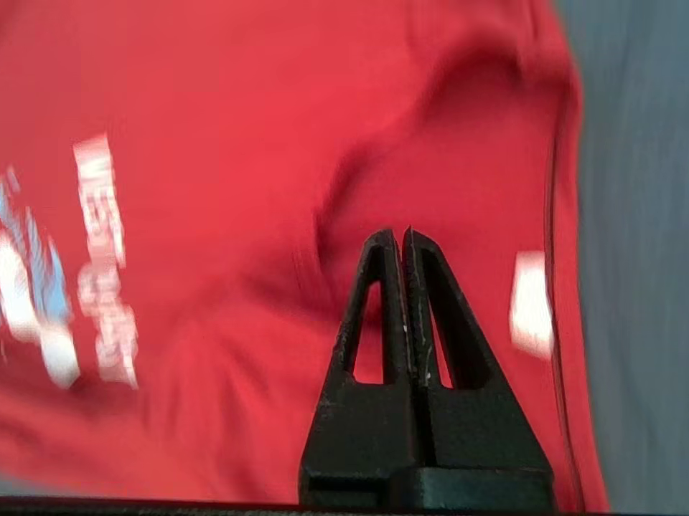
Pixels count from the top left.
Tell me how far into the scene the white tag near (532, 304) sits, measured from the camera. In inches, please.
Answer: The white tag near (532, 304) sits about 7 in away.
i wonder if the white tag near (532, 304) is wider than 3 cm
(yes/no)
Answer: No.
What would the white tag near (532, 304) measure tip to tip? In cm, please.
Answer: Roughly 4 cm at its longest.
